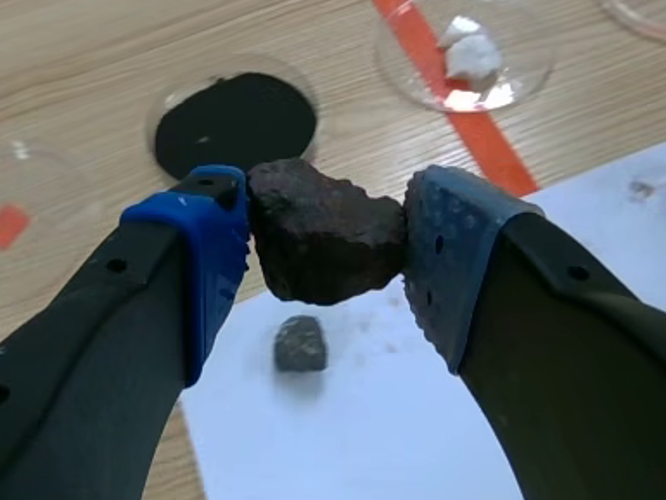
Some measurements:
Which of these is closer to the viewer: pixel <168, 38> or pixel <303, 270>?
Answer:
Pixel <303, 270>.
How far would I have to move to get from pixel <199, 253> to pixel <28, 32> in a straight line?
Answer:
0.345 meters.
Identify whichever of pixel <353, 89> and pixel <199, 253> lies farther from the camera.
Answer:
Pixel <353, 89>.
How far does the camera sit from pixel <341, 467>?
Answer:
0.267 meters.
Work out whether pixel <346, 414> or pixel <28, 32> is the more distant one.
Answer:
Pixel <28, 32>.
How far are pixel <168, 38> and pixel <353, 89> from each other?
Answer:
0.116 meters.
